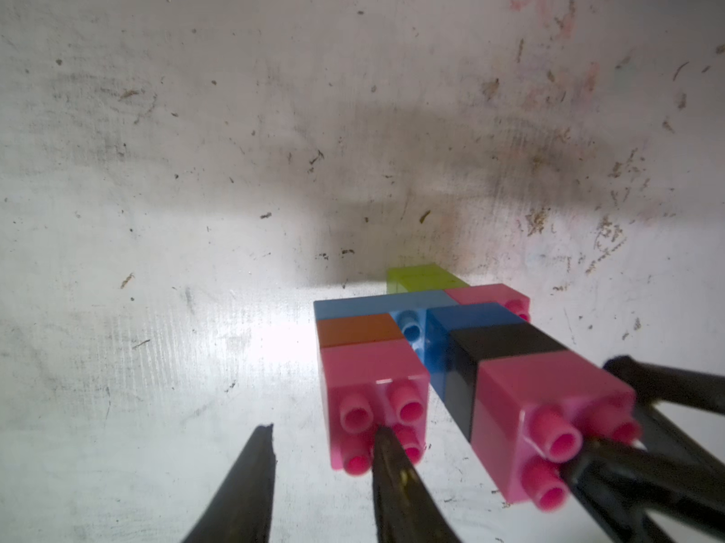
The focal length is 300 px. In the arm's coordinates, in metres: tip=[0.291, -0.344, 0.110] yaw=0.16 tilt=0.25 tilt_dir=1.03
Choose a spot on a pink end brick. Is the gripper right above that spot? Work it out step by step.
Pink end brick: pixel (374, 376)
Spot straight below the gripper: (322, 442)
Gap right in the picture ≈ 0.016 m
Gap up in the picture ≈ 0.022 m
Picture right, in the arm's axes = (cos(yaw), sin(yaw)) = (cos(0.16), sin(0.16)) = (0.987, 0.159)
Picture up, in the arm's axes = (-sin(yaw), cos(yaw)) = (-0.159, 0.987)
Move = gap right × picture right + gap up × picture up = 0.016 × (0.987, 0.159) + 0.022 × (-0.159, 0.987) = (0.012, 0.024) m
Target = tip + move = (0.291, -0.344) + (0.012, 0.024) = (0.303, -0.320) m
Distance to move = √(0.012² + 0.024²) = 0.027 m
Lined up (within 0.02 m)? 0.027 ≥ 0.02, so no
